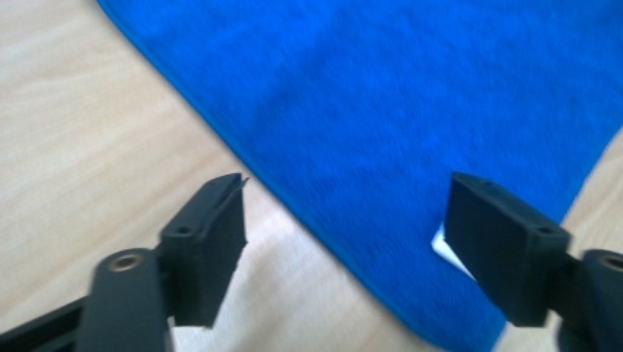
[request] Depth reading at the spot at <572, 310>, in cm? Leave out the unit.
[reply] 6.3
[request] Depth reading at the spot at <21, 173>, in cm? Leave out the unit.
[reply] 14.3
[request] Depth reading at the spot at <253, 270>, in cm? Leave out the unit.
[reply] 12.8
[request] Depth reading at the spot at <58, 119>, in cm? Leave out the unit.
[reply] 15.8
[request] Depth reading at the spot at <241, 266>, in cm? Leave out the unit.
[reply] 12.9
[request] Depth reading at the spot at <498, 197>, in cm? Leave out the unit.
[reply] 8.2
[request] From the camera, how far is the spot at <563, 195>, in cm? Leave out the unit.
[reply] 14.7
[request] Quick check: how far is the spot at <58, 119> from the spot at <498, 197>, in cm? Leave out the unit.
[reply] 19.3
